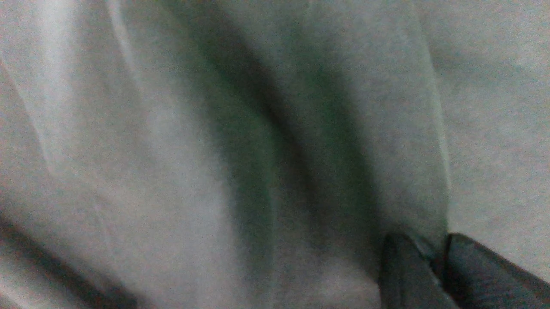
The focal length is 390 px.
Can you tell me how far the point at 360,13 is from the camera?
119mm

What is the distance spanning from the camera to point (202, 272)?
13.2 cm

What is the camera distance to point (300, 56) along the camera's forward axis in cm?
12.3

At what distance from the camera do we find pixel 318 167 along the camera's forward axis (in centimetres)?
12.7

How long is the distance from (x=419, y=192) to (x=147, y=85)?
91 mm

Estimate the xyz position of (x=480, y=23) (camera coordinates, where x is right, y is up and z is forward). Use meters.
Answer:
(0.060, 0.042, 0.118)

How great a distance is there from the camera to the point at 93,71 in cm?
12.4

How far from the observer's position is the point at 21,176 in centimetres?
13.0

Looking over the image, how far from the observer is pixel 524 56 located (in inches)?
4.66

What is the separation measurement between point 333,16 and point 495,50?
0.050m

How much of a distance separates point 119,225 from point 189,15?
73mm

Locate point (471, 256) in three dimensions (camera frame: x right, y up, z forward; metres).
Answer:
(0.050, -0.025, 0.103)

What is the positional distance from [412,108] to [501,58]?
0.030 metres

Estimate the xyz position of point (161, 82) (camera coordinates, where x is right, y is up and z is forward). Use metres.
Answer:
(-0.038, 0.025, 0.122)

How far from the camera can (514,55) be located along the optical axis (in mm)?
118

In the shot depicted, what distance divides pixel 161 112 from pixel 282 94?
3.9 centimetres

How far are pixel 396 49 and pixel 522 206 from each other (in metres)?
0.062

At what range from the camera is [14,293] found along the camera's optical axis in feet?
0.432
